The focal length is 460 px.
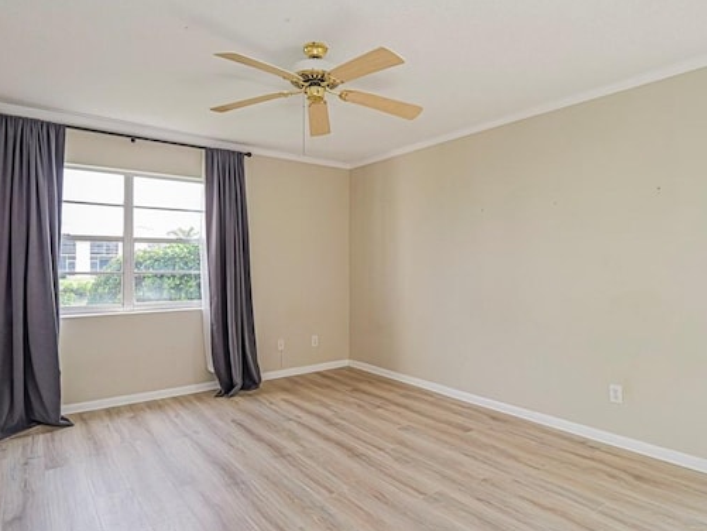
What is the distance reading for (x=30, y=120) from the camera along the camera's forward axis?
3643 mm

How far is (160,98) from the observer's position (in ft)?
11.2

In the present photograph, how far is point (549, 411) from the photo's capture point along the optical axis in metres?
3.66

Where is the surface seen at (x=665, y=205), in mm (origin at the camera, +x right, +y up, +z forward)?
(2021, 389, 3026)

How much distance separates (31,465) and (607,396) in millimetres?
3897

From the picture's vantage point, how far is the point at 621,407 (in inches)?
127

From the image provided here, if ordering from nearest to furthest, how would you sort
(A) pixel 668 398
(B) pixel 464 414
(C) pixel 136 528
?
(C) pixel 136 528 < (A) pixel 668 398 < (B) pixel 464 414

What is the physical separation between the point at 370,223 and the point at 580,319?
264 centimetres

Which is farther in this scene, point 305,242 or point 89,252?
point 305,242

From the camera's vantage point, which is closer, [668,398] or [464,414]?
[668,398]

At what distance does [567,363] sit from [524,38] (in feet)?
7.65

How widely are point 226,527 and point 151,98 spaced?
9.57 feet

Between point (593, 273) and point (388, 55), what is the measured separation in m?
2.28

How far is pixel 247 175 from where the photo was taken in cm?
491

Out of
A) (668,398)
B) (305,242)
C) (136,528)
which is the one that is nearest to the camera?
(136,528)

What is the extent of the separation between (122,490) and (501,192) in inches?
139

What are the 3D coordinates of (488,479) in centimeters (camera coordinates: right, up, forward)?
(80, -127, 275)

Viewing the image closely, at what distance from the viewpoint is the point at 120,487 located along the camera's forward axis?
8.66 ft

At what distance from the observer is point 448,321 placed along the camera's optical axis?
4.51 meters

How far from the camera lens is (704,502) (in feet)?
8.17

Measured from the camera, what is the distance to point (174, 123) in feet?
13.3

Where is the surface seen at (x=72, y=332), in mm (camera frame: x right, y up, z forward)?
(-2417, -576, 3924)

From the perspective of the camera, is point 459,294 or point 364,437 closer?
point 364,437
